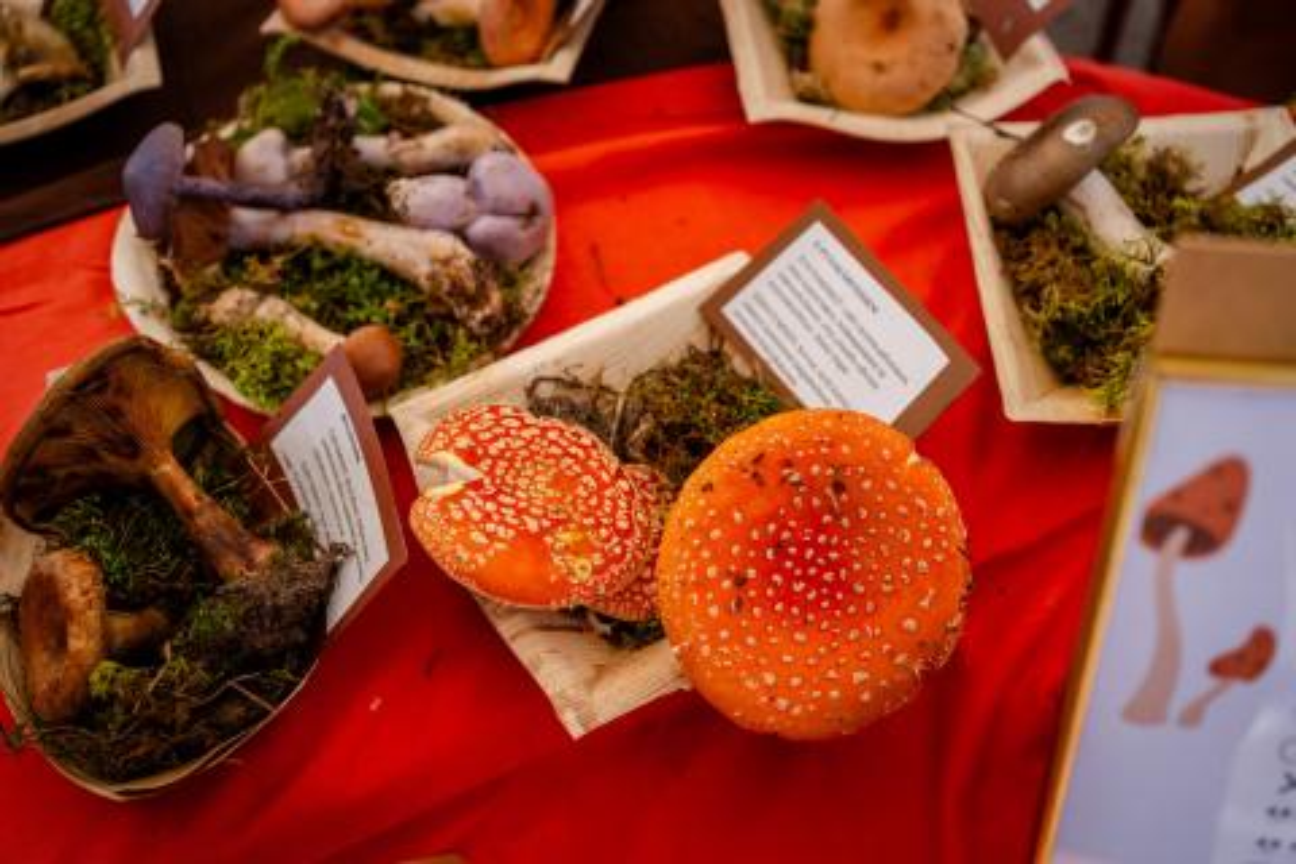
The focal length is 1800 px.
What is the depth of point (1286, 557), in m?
0.549
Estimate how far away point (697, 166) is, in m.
0.994
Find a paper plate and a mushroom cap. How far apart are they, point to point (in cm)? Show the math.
Paper plate: at (155, 295), depth: about 88.8 cm
Mushroom cap: at (814, 573), depth: about 68.4 cm
Difference across the image: about 32.8 cm
Depth difference = 88.8 - 68.4 = 20.4 cm
Total distance = sqrt(difference across the image^2 + depth difference^2) = sqrt(32.8^2 + 20.4^2) = 38.6 cm
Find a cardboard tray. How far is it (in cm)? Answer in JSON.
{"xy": [608, 360], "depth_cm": 83.7}
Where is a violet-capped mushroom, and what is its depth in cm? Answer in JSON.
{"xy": [171, 184], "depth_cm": 85.7}
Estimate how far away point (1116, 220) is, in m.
0.879
